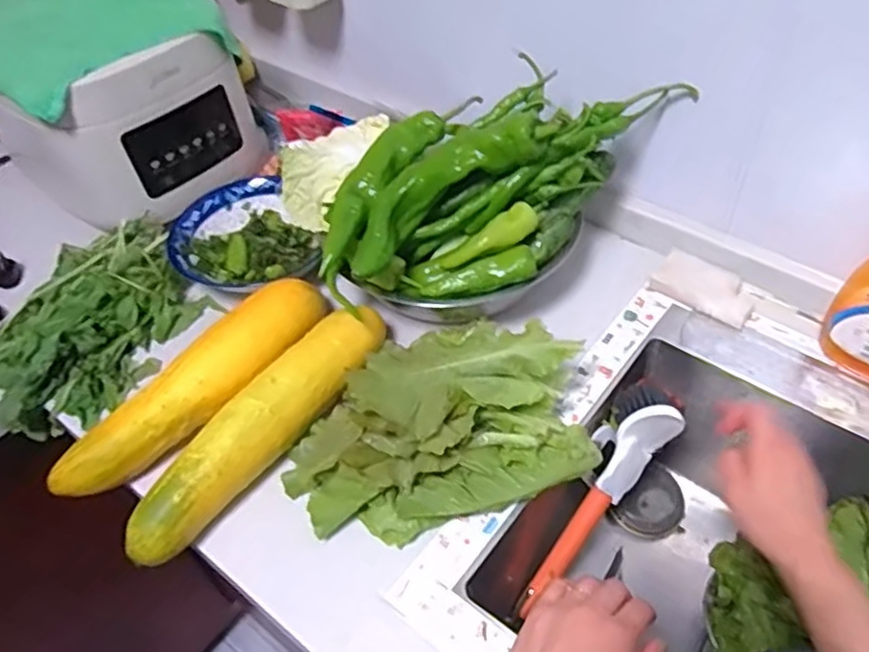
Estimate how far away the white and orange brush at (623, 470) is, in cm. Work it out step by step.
Edges: (683, 415), (519, 614)
True span parallel to the image plane ≈ 24.1 cm
Span in pixels = sqrt((683 - 519)^2 + (614 - 415)^2) = 258 px
Focal length ≈ 670 px
Distance = focal length * true span / span in pixels = 670 * 24.1 / 258 = 62.6 cm
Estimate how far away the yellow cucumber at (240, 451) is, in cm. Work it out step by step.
Edges: (127, 557), (374, 310)
True span parallel to the image plane ≈ 29.1 cm
Span in pixels = sqrt((374 - 127)^2 + (557 - 310)^2) = 349 px
Distance = focal length * true span / span in pixels = 670 * 29.1 / 349 = 55.9 cm
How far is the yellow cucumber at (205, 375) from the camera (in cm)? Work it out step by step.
Edges: (65, 495), (310, 284)
True span parallel to the image plane ≈ 27.9 cm
Span in pixels = sqrt((310 - 65)^2 + (495 - 284)^2) = 323 px
Distance = focal length * true span / span in pixels = 670 * 27.9 / 323 = 57.9 cm
